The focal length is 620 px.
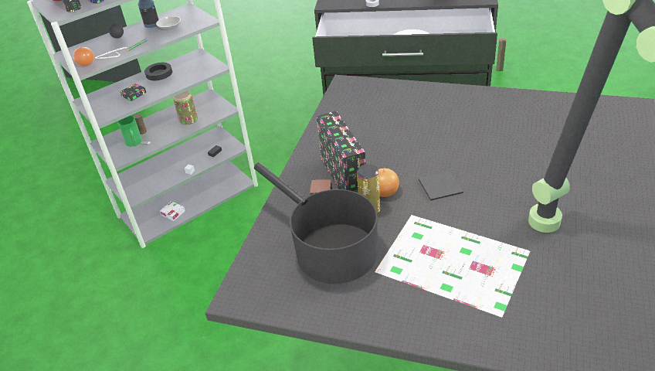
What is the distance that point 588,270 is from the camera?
4.479 feet

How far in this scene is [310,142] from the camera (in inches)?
71.90

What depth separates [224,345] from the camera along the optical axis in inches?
93.40

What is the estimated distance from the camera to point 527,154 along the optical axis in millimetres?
1694

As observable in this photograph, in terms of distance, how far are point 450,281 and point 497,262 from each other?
4.84 inches

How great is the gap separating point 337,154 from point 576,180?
24.61 inches

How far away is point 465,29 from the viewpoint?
9.201ft

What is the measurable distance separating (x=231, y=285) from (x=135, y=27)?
1.553 meters

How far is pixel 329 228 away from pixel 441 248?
0.917 feet

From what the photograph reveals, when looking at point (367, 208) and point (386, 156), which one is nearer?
point (367, 208)

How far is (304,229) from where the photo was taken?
1.501 meters

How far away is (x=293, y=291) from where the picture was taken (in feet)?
4.572

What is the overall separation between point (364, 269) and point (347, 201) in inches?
7.01

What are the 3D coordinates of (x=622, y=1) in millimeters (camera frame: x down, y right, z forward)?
(-308, 493, 1029)

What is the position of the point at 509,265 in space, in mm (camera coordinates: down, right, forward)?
(182, 413, 1397)

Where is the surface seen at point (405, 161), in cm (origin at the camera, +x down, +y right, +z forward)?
(-6.6, 21.7, 171.7)

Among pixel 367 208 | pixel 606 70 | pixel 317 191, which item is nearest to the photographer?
pixel 606 70

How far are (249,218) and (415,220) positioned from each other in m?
1.504

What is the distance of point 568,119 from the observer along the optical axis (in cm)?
125.9

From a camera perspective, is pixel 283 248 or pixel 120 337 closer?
pixel 283 248

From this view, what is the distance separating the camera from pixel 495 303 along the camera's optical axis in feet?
4.329

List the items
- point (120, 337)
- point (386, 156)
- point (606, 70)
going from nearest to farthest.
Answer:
point (606, 70), point (386, 156), point (120, 337)

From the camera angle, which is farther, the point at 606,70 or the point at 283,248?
the point at 283,248
